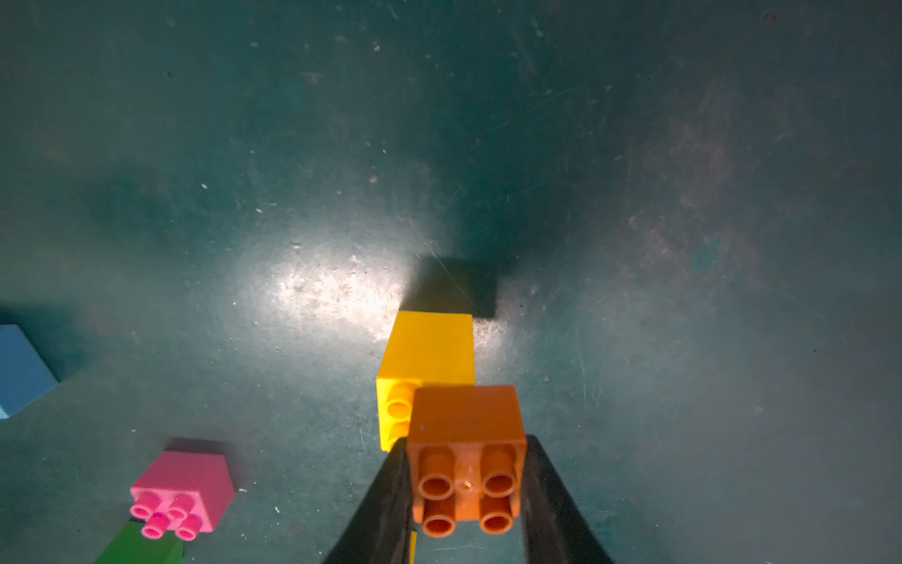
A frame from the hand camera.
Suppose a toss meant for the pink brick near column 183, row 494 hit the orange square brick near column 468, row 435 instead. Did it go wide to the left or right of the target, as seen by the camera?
right
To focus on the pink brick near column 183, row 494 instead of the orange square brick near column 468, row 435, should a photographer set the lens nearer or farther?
farther
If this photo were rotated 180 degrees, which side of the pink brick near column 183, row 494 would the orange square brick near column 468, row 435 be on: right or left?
left
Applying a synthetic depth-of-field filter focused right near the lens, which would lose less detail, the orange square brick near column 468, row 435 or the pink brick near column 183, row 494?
the orange square brick
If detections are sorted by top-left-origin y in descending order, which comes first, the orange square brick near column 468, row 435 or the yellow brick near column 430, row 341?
the orange square brick
